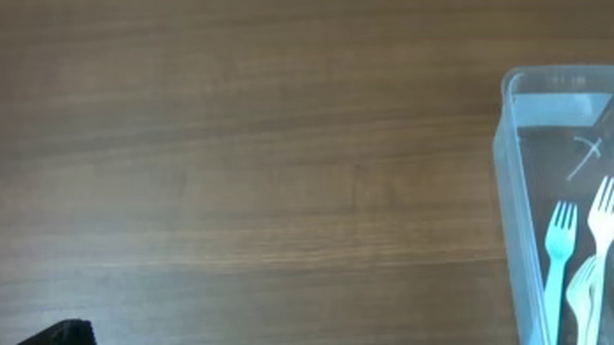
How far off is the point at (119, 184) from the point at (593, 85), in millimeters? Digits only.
452
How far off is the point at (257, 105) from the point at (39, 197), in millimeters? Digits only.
224
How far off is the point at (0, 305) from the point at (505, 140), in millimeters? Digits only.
462
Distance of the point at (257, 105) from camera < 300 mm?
no
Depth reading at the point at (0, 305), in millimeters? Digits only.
537
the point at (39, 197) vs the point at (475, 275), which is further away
point at (39, 197)
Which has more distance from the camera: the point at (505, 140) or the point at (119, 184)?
point at (119, 184)
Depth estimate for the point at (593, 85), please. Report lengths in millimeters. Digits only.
479
